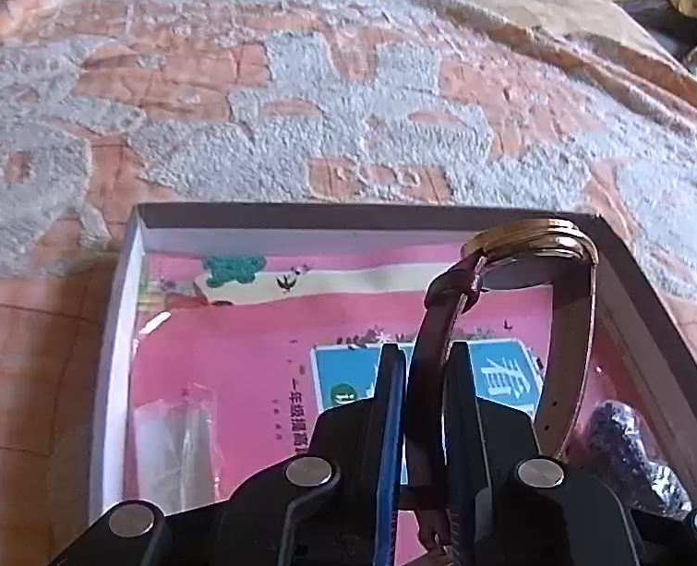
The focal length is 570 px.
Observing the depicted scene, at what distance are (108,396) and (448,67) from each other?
18.95 inches

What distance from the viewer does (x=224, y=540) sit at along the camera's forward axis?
6.8cm

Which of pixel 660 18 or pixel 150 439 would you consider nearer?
pixel 150 439

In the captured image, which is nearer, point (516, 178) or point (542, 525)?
point (542, 525)

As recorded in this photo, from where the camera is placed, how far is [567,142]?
1.632 ft

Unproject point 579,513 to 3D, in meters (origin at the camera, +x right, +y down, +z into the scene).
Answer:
(0.029, 0.031, 0.067)

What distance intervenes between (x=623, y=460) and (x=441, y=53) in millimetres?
489

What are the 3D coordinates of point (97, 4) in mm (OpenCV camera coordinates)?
(-310, -318, 572)

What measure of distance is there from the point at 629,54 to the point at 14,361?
776mm

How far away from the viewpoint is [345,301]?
329 millimetres

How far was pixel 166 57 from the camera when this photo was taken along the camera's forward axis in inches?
19.48

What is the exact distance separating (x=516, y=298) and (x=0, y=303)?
1.020 ft

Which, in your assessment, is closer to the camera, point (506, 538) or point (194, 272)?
point (506, 538)

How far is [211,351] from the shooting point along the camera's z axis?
0.29m

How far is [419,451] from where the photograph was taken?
0.349 feet

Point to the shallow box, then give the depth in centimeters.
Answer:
[663,341], 30.6 centimeters

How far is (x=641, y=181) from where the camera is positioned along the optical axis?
472 millimetres

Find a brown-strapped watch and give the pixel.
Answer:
[534,267]

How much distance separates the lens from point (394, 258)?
0.35m
